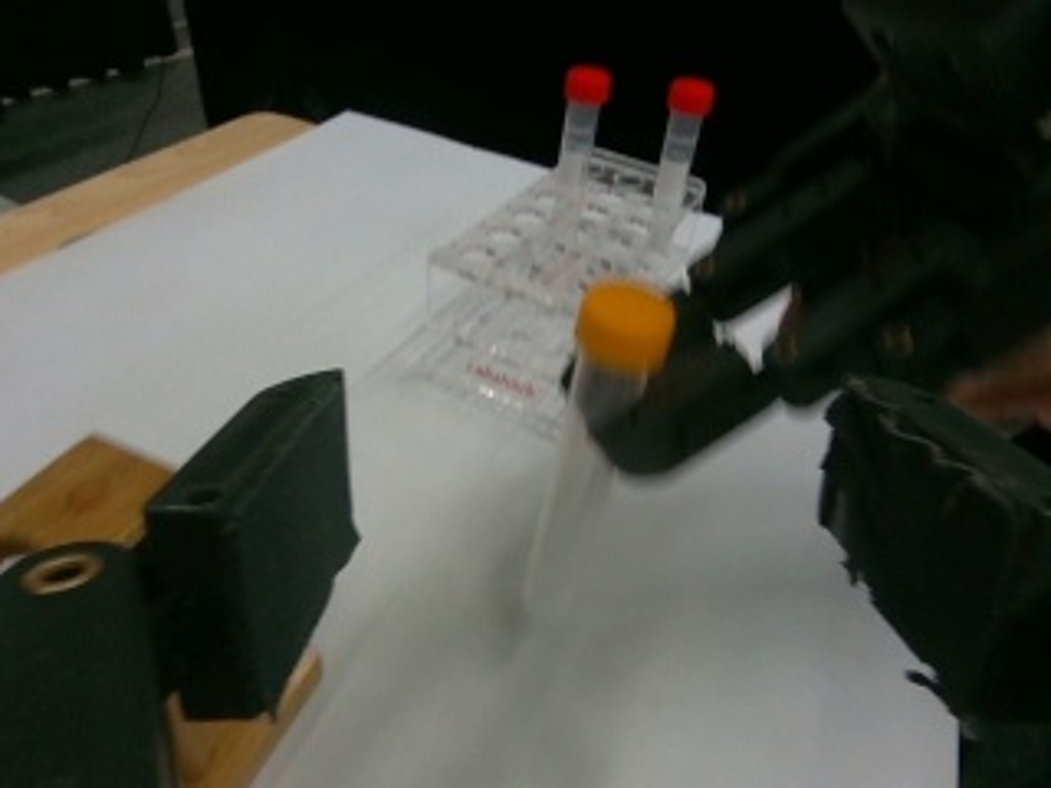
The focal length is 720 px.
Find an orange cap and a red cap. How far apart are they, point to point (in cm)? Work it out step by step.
Orange cap: pixel (625, 323), depth ≈ 15.1 cm
Red cap: pixel (694, 90), depth ≈ 35.3 cm
Offset in the image plane ≈ 15.1 cm
Depth offset = 35.3 - 15.1 = 20.2 cm
Distance = √(offset in the image plane² + depth offset²) = √(15.1² + 20.2²) = 25.2 cm
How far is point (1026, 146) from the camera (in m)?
0.148
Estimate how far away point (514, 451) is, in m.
0.329
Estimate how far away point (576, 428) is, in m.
0.174
